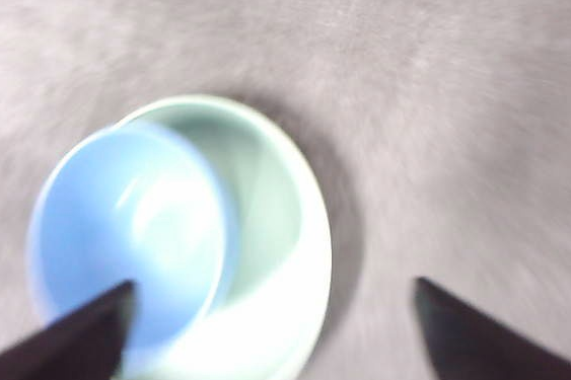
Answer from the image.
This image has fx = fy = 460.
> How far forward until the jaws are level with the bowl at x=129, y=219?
Close to 166 mm.
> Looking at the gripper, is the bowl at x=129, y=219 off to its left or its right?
Left, I think.
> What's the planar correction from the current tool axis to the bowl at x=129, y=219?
Move 96 mm to the left and 58 mm down.
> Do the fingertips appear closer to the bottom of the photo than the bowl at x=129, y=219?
Yes.
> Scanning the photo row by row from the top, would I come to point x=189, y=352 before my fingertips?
No.
